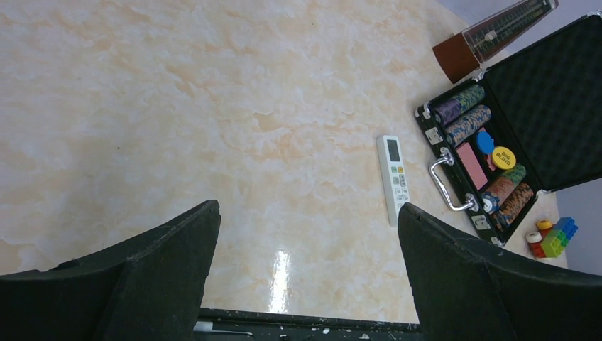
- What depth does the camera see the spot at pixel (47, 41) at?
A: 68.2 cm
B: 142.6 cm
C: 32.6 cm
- C
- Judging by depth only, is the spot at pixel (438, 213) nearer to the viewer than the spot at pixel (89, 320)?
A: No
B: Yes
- A
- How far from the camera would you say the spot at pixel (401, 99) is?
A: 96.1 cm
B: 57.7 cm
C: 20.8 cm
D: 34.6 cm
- B
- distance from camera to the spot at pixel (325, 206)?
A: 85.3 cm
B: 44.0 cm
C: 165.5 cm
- B
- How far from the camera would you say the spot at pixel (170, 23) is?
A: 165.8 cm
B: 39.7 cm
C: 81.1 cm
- B
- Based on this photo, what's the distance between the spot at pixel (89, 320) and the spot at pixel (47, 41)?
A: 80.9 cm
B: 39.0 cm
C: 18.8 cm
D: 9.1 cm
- B
